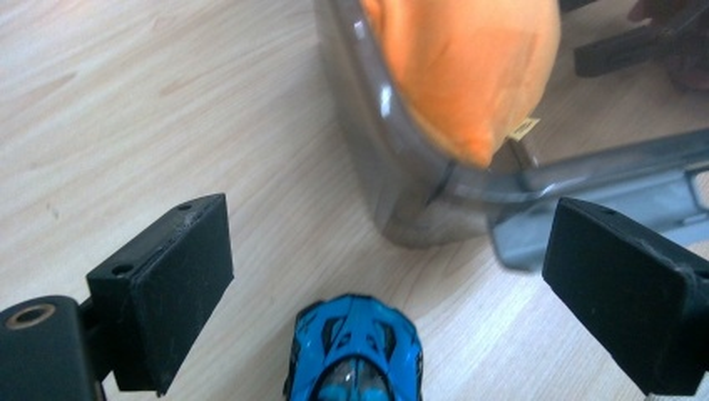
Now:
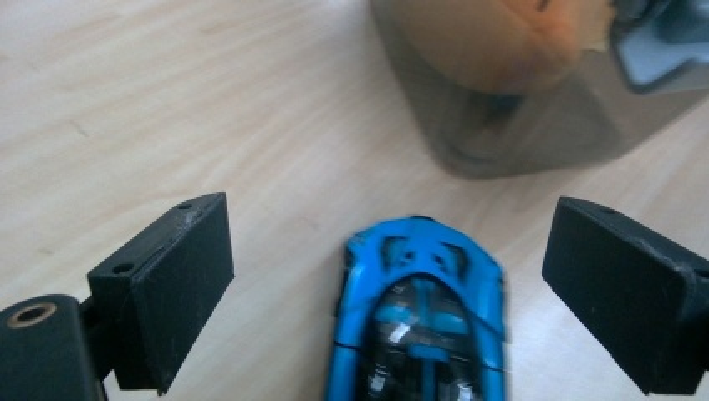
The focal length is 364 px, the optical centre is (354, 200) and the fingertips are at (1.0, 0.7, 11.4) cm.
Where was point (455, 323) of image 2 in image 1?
[381, 398]
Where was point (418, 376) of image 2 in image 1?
out of view
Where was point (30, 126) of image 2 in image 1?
[1, 208]
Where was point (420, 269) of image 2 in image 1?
[354, 350]
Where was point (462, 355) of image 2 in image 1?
out of view
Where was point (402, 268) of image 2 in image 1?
[339, 349]
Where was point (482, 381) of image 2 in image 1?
out of view
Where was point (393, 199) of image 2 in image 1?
[339, 269]
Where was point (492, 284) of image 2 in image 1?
[412, 361]
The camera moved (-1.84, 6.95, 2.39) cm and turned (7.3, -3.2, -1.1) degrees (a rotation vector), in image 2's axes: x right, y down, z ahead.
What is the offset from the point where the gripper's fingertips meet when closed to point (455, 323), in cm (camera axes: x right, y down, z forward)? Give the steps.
Same point in image 1: (381, 398)
Lens distortion: small
With the camera's turn undone = (381, 398) rotated by (-7.3, 3.2, 1.1) degrees = (400, 465)
Parallax in y = 465 - 323 = 142 px
Pixels from centre = 465 - 200 = 265 px
Depth = (focal length * move down - pixels from centre * move ahead) / parallax = (364 * 6.95 - 265 * 2.39) / 142 = (2529.8 - 633.35) / 142 = 1896.45 / 142 = 13.4 cm
Right of the camera = (x - centre x) * depth / focal length = (455 - 354) * 13.4 / 364 = 3.7 cm
Down from the camera = (y - centre y) * depth / focal length = (323 - 200) * 13.4 / 364 = 4.5 cm
From the fingertips = (right, down, depth) - fingertips = (3.7, 4.5, 13.4) - (1.0, 0.7, 11.4) = (2.7, 3.8, 2.0) cm
Between the fingers? no
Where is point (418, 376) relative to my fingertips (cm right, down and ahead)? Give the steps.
Same point in image 1: out of view, so can't triangulate
Estimated depth ~ 12.0 cm
Right of the camera = (x - centre x) * depth / focal length = (418 - 354) * 12.0 / 364 = 2.1 cm
Down from the camera = (y - centre y) * depth / focal length = (376 - 200) * 12.0 / 364 = 5.8 cm
From the fingertips = (right, down, depth) - fingertips = (2.1, 5.8, 12.0) - (1.0, 0.7, 11.4) = (1.1, 5.1, 0.6) cm
Between the fingers? no
